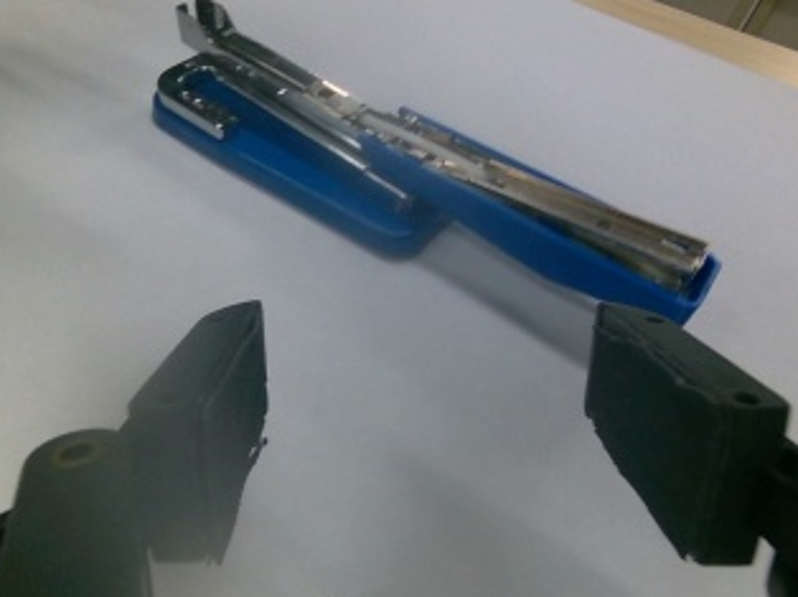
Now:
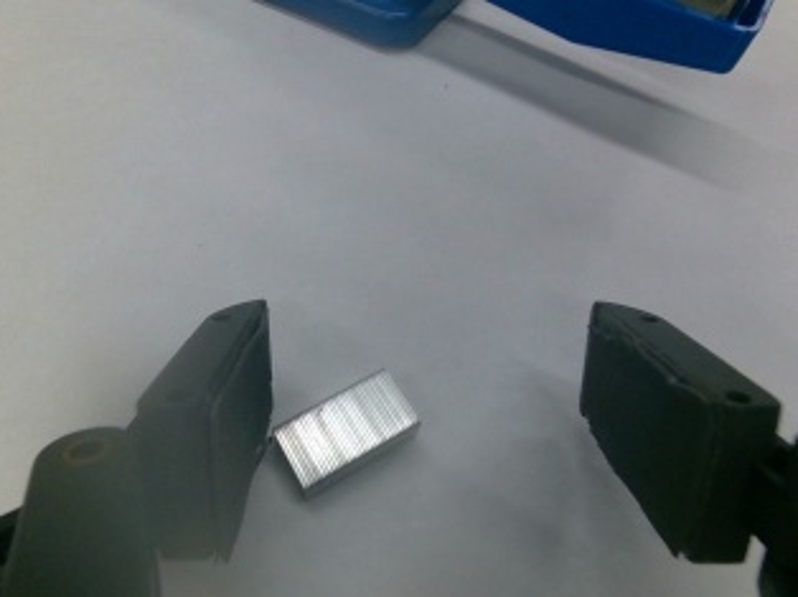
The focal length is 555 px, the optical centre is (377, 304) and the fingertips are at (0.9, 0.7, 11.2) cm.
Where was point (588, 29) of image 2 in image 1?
[560, 274]
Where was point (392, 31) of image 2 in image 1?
[395, 245]
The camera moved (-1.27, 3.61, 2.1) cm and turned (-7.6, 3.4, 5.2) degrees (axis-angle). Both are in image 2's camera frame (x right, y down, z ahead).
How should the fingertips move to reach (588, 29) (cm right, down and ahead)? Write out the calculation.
Same point in image 1: (560, 274)
Lens distortion: small
Corrected for the turn = (560, 274) rotated by (7.6, -3.4, -5.2) degrees = (520, 185)
Shift in y = 185 - 29 = 156 px
Pixels from centre = 185 - 304 = -119 px
Depth = (focal length × move down - pixels from centre × move ahead) / shift = (555 × 3.61 - (-119) × 2.1) / 156 = (2003.55 - (-249.9)) / 156 = 2253.45 / 156 = 14.4 cm
Right of the camera = (x - centre x) × depth / focal length = (588 - 377) × 14.4 / 555 = 5.5 cm
Down from the camera = (y - centre y) × depth / focal length = (29 - 304) × 14.4 / 555 = -7.1 cm
From the fingertips = (right, down, depth) - fingertips = (5.5, -7.1, 14.4) - (0.9, 0.7, 11.2) = (4.6, -7.8, 3.2) cm
Between the fingers? no
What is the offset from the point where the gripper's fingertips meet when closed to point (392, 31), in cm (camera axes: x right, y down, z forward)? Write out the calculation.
Same point in image 1: (395, 245)
Lens distortion: small
Corrected for the turn = (395, 245) rotated by (7.6, -3.4, -5.2) degrees = (353, 169)
Shift in y = 169 - 31 = 138 px
Pixels from centre = 169 - 304 = -135 px
Depth = (focal length × move down - pixels from centre × move ahead) / shift = (555 × 3.61 - (-135) × 2.1) / 138 = (2003.55 - (-283.5)) / 138 = 2287.05 / 138 = 16.6 cm
Right of the camera = (x - centre x) × depth / focal length = (392 - 377) × 16.6 / 555 = 0.4 cm
Down from the camera = (y - centre y) × depth / focal length = (31 - 304) × 16.6 / 555 = -8.2 cm
From the fingertips = (right, down, depth) - fingertips = (0.4, -8.2, 16.6) - (0.9, 0.7, 11.2) = (-0.5, -8.9, 5.4) cm
Between the fingers? no
